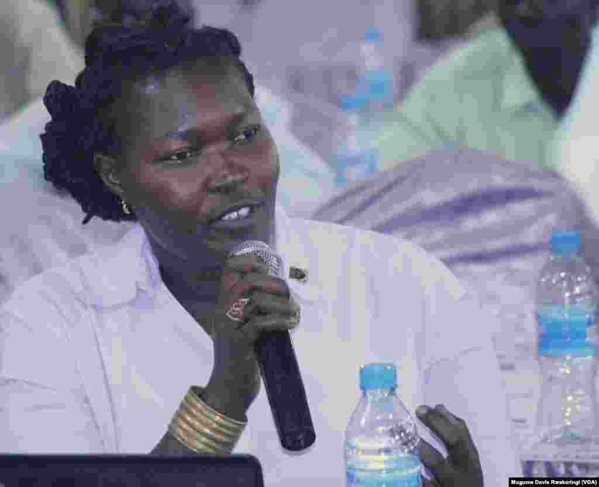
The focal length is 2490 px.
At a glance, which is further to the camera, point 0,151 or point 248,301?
point 0,151

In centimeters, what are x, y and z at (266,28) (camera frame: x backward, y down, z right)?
(-1079, -93, -14)

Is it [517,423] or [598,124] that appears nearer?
[517,423]

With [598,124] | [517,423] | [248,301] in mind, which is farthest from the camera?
[598,124]

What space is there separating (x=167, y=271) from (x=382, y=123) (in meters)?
5.04

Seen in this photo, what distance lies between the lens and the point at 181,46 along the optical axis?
3.51 metres

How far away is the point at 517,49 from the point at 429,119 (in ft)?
1.26

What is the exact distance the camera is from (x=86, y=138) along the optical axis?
3.67m

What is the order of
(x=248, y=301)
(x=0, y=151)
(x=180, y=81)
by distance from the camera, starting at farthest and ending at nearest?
1. (x=0, y=151)
2. (x=180, y=81)
3. (x=248, y=301)

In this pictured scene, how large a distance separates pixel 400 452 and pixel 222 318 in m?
0.37

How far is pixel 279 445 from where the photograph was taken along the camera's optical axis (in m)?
3.60

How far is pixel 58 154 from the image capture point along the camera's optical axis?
3773mm

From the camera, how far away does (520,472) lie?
3.53 m

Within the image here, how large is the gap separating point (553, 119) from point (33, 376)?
510 centimetres

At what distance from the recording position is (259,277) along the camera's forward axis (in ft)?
9.14

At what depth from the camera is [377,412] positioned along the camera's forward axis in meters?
3.34

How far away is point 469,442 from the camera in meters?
3.03

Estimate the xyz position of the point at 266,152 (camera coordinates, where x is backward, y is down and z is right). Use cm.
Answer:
(-338, -12, -4)

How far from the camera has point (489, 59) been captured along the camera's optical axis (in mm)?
8445

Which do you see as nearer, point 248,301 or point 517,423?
point 248,301

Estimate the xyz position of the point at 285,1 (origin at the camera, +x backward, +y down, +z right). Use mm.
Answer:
(-10961, -1064, -63)

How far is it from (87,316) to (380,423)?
0.58 m

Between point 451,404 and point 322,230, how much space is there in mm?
459
